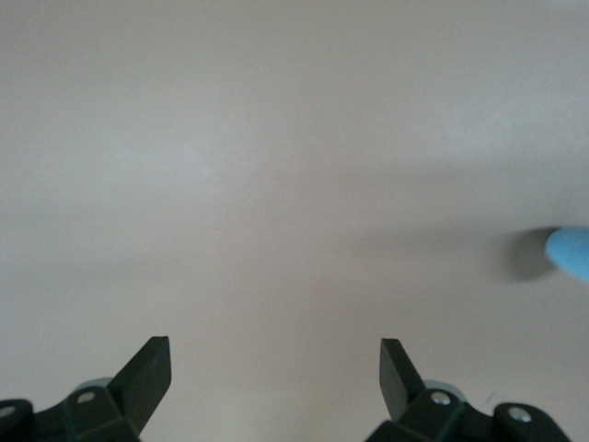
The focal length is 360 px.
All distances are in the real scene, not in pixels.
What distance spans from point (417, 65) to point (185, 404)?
625mm

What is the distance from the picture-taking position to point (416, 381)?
116 mm

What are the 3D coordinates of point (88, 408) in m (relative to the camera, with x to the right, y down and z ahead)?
(-0.061, 0.053, 0.103)

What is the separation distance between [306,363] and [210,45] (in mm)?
489

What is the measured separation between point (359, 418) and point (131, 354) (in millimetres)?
382

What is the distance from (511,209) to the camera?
513 mm

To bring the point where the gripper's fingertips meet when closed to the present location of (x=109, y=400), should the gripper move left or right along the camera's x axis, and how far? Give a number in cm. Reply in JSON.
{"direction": "left", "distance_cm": 4.8}

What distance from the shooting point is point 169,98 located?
501 mm

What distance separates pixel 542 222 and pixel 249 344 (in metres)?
0.47

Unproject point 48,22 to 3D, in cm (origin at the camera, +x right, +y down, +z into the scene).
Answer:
(-34.4, -27.9, 48.9)

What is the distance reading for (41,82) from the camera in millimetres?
502

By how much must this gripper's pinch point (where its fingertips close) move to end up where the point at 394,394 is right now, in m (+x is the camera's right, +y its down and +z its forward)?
(0.045, -0.001, -0.036)

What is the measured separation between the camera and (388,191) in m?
0.51

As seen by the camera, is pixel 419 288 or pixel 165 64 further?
pixel 419 288

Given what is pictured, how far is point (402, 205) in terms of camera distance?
0.52 metres

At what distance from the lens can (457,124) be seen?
0.50m

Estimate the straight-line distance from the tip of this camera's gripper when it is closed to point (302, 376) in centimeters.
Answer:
43.9

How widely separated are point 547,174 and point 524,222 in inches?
2.90

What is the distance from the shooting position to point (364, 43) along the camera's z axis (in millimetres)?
482

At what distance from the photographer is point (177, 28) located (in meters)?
0.49

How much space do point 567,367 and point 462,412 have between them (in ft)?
1.99

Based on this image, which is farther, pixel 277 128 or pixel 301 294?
pixel 301 294

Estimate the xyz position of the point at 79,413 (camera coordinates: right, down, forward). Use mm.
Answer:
(-62, 54, 100)

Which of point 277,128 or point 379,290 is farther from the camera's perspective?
point 379,290

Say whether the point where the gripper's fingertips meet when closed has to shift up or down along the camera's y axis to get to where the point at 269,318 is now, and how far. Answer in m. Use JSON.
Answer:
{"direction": "down", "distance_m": 0.081}
